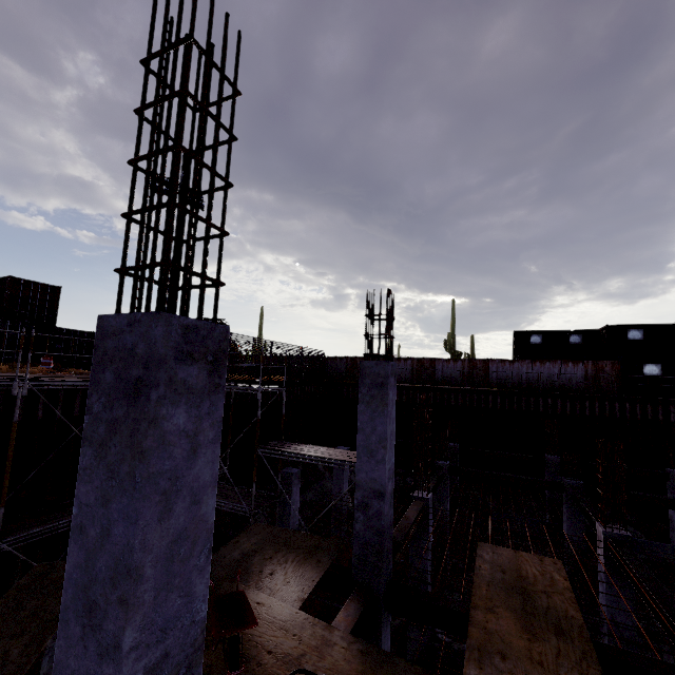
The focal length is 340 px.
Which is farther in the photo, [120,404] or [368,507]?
[368,507]

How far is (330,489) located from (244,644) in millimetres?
16991

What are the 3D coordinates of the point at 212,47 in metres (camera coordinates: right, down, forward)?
(-1.08, -2.50, 2.91)

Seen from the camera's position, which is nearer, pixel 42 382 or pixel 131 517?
pixel 131 517

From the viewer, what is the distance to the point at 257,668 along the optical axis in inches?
169

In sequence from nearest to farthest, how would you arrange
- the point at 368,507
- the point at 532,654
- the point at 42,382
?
the point at 532,654
the point at 368,507
the point at 42,382

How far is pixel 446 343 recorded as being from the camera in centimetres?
3881

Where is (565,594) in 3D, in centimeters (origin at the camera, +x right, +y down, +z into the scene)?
(418, 470, 617)

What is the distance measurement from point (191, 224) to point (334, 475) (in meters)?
16.9

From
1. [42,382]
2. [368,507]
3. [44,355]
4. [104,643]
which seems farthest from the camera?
[44,355]

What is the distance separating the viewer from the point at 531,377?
24703mm

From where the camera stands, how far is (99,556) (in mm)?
1979

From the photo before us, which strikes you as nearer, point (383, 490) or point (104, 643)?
point (104, 643)

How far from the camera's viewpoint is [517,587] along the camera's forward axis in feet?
20.7

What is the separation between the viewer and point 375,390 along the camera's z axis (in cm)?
657

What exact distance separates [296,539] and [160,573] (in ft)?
21.9

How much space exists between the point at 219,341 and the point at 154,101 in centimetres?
174

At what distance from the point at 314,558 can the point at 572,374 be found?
23852 mm

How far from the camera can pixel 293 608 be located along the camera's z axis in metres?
5.43

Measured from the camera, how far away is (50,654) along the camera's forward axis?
25.7ft

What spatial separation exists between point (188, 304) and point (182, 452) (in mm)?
1132

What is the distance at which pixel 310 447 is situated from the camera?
1160cm

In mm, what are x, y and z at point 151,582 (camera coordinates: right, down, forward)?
(-1082, 1425, 1961)
